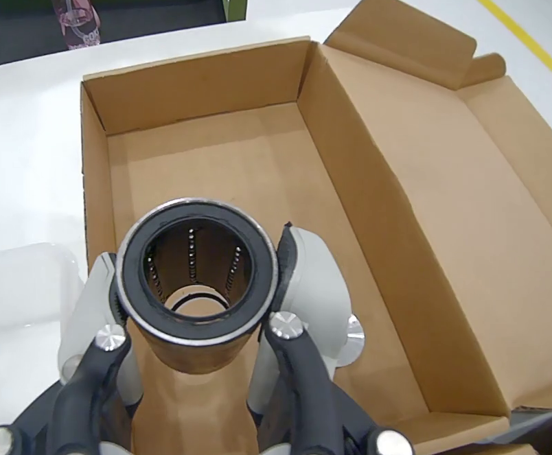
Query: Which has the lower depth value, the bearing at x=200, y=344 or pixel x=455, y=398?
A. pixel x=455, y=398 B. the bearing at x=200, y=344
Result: B
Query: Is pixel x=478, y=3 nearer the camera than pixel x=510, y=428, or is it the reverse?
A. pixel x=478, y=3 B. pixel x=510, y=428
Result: B
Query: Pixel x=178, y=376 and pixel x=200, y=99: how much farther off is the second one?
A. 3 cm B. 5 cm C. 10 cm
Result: C
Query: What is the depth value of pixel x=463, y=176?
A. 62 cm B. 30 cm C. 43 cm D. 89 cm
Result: B
